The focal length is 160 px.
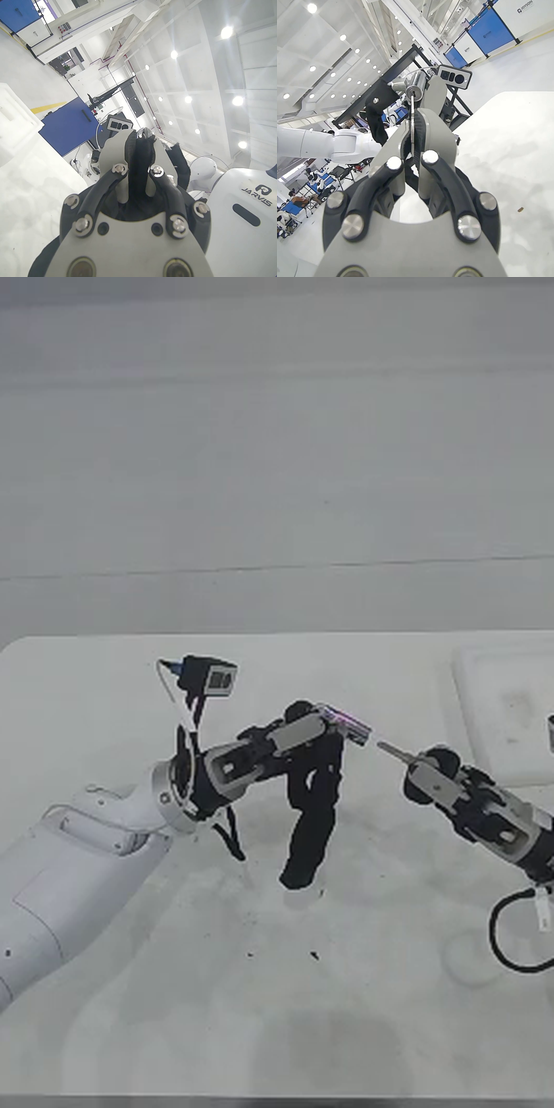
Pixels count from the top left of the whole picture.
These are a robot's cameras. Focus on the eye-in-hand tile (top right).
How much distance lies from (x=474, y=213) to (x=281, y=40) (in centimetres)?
474.6

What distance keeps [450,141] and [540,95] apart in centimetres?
50.2

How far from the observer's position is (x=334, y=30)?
3.836m

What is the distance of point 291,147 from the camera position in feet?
1.445

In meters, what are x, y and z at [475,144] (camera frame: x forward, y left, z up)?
(0.513, -0.196, -0.019)

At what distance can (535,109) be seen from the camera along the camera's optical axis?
411 mm

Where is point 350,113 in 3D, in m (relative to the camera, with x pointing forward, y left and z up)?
(1.104, 0.480, 0.181)

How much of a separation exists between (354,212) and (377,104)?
148mm

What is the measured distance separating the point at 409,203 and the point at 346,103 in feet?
22.085

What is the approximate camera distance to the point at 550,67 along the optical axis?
167.5cm

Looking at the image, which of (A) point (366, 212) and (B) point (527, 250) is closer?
(A) point (366, 212)

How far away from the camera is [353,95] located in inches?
249.04

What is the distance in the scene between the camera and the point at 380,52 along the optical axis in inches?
239.31

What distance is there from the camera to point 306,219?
15.157 ft

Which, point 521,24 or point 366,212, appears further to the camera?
point 521,24

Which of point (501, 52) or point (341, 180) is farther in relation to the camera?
point (341, 180)

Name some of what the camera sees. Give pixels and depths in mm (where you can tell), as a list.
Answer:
- key [412,107]
- silver lock cylinder [415,83]: 169 mm

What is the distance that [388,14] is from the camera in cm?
438.0
